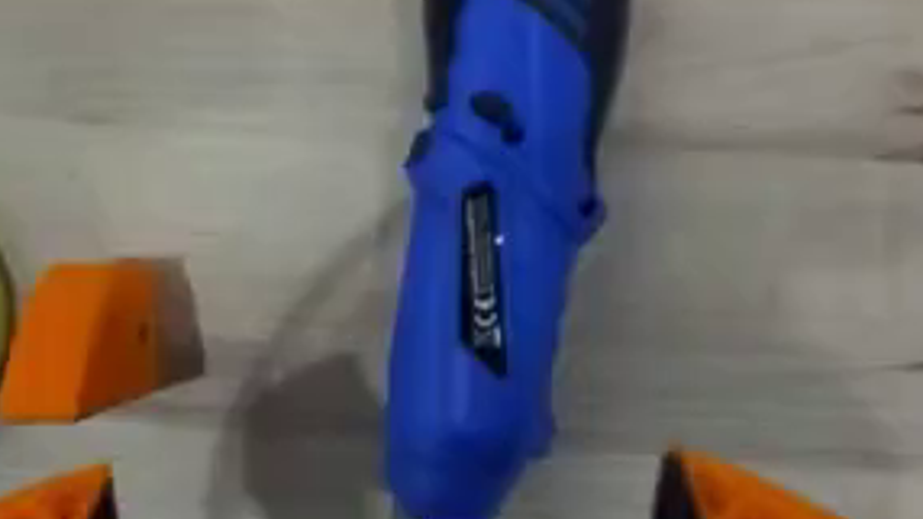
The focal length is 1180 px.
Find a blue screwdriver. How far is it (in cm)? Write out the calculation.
Location: (527, 14)
Opposite edges: (414, 225), (581, 242)
Size in pixels = √((581 - 414)² + (242 - 225)²) = 168 px
Physical size ≈ 4.6 cm
Distance from the camera = focal length · physical size / size in pixels = 1180 · 4.6 / 168 = 32.3 cm
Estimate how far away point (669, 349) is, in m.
0.359
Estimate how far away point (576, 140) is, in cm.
31.8
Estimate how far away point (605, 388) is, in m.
0.361
